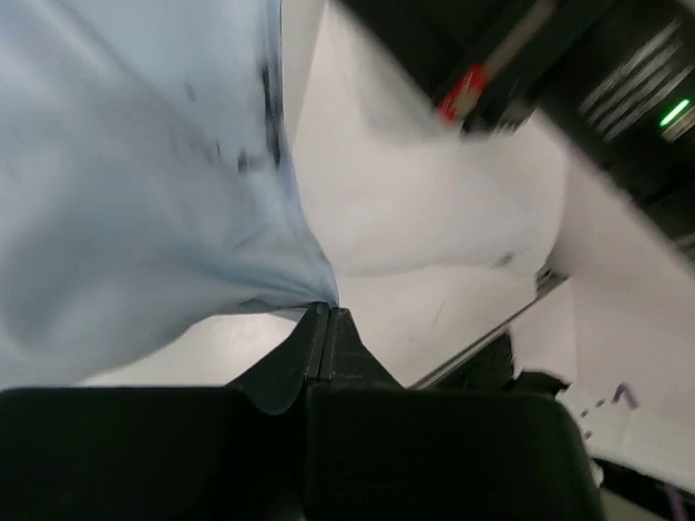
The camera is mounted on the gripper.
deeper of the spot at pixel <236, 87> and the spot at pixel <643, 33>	the spot at pixel <236, 87>
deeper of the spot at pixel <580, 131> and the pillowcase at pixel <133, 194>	the pillowcase at pixel <133, 194>
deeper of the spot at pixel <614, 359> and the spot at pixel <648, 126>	the spot at pixel <614, 359>
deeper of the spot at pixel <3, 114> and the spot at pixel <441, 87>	the spot at pixel <3, 114>
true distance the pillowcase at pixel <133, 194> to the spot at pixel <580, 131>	24 cm
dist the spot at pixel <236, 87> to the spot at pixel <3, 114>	12 cm
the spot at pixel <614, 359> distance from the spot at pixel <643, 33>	75 cm
